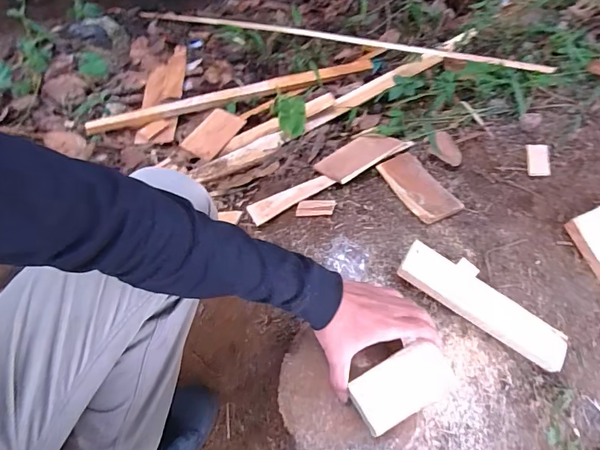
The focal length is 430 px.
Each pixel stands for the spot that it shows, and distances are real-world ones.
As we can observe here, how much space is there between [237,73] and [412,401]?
114.3 centimetres

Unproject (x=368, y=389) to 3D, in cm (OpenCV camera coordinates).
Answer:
(7.9, 18.9, 49.0)

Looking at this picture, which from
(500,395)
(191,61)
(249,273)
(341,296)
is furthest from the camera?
(191,61)

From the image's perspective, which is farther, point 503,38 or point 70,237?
point 503,38

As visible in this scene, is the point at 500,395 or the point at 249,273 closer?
the point at 249,273

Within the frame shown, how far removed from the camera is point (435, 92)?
1.042 m

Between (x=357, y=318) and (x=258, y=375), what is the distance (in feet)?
0.905

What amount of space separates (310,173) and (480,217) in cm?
36.4

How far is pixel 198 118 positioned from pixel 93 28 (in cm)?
47.0

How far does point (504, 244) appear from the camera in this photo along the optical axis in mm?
762

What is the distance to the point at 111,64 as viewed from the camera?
4.108 feet

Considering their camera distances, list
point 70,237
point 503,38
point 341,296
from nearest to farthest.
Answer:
point 70,237 < point 341,296 < point 503,38

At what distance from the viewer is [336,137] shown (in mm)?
1071

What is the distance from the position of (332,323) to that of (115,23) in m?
1.276

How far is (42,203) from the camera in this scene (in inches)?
12.78

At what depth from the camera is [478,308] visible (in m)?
0.667

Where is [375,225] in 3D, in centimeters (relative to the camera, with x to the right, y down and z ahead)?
(14.6, 0.1, 81.3)

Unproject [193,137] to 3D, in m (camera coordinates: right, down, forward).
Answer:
(-0.283, -0.233, 1.150)

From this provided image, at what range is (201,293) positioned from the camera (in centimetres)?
44.3

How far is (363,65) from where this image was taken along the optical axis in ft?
4.319

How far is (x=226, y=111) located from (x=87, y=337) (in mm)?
852

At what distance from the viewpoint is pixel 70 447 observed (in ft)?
1.659
